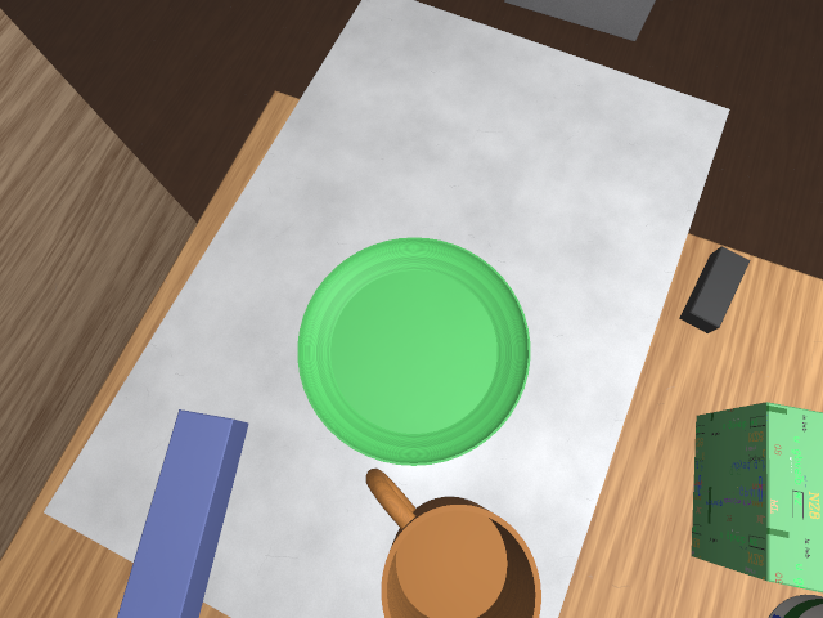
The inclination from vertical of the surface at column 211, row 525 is 1 degree.
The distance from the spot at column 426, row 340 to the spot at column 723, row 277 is 8.2 inches.
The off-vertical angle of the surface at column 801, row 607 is 0 degrees.
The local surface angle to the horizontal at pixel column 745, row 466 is 90 degrees.
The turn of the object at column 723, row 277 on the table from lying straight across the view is 58 degrees.
